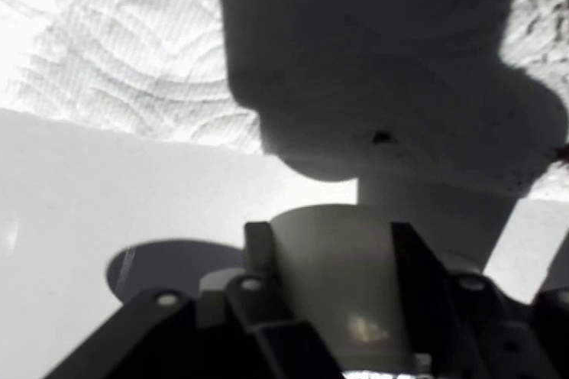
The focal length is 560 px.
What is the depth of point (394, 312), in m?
0.145
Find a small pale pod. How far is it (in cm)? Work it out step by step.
Location: (344, 290)
Opposite edges: (322, 206), (370, 371)
Apparent size = √((370 − 322)² + (371 − 206)²) = 172 px
Real size ≈ 4.6 cm
Depth = focal length × real size ÷ apparent size = 560 × 4.6 ÷ 172 = 15.0 cm
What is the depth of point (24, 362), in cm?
36.3
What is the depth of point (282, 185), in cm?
17.9
